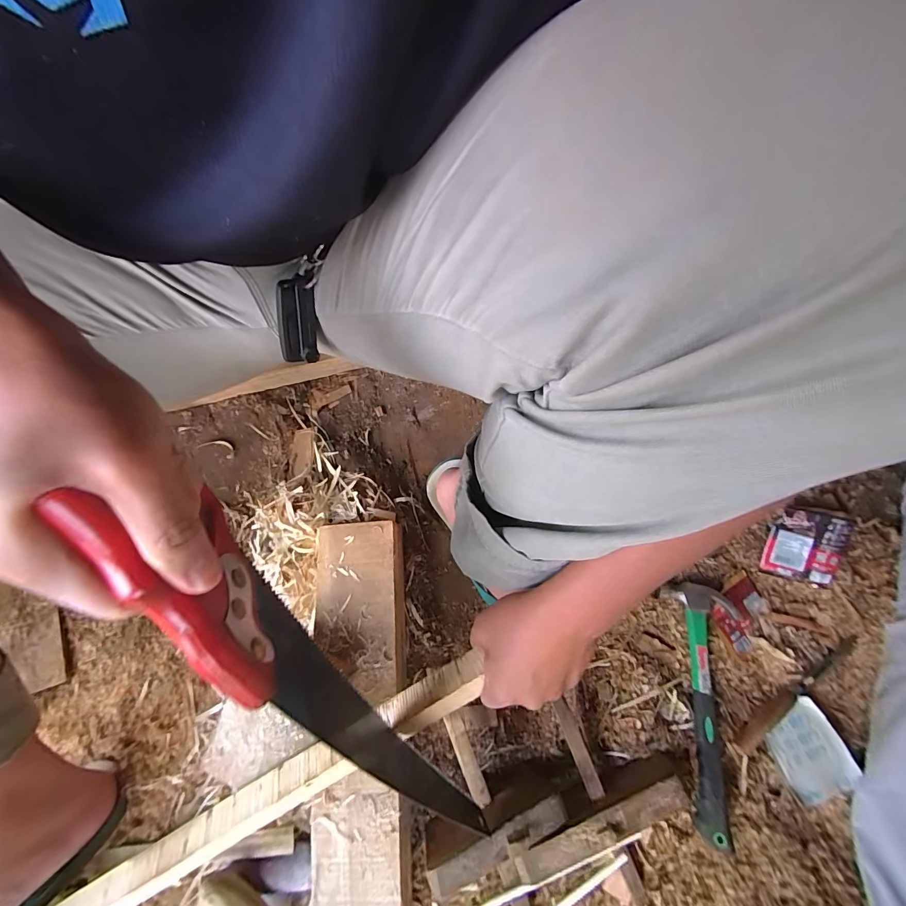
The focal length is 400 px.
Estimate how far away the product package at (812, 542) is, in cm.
51.5
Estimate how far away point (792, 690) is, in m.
0.467
